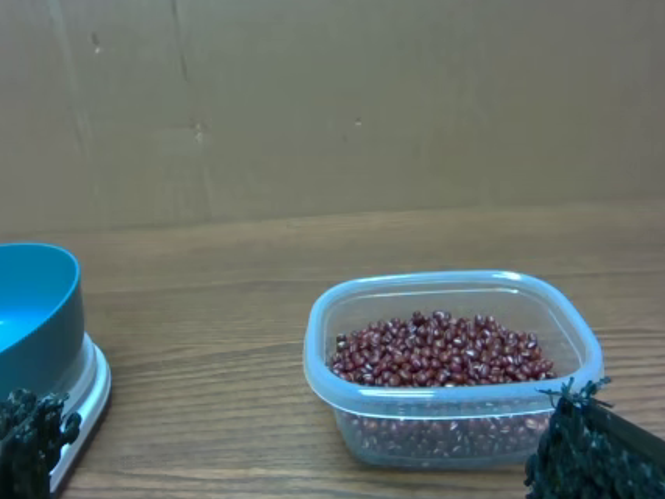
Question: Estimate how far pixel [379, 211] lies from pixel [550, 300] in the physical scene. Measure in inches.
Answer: 13.1

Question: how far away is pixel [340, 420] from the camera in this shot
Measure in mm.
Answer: 284

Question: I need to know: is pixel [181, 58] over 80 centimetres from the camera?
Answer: no

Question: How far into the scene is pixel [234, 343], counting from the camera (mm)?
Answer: 417

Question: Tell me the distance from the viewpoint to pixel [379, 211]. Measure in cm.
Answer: 63.4

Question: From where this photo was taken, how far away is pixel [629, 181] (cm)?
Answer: 61.8

